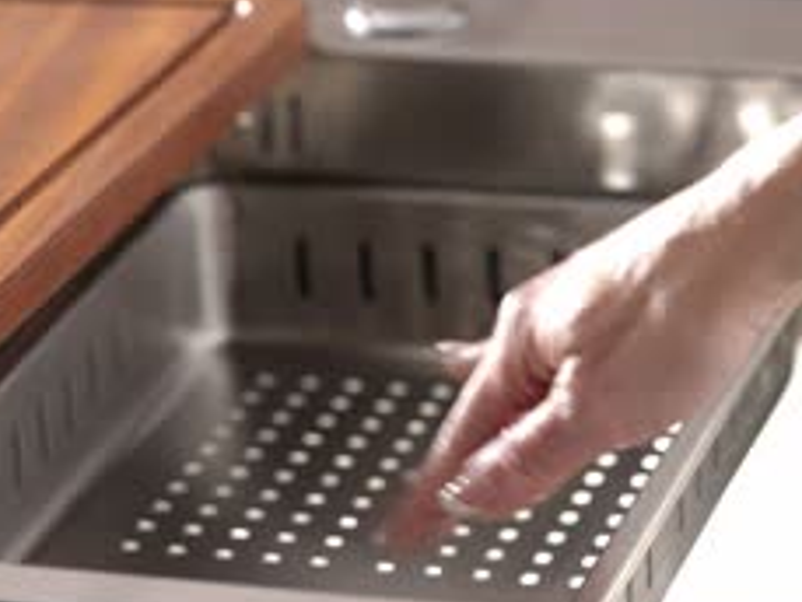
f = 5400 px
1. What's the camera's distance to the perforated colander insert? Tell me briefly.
It's about 2.05 metres away.
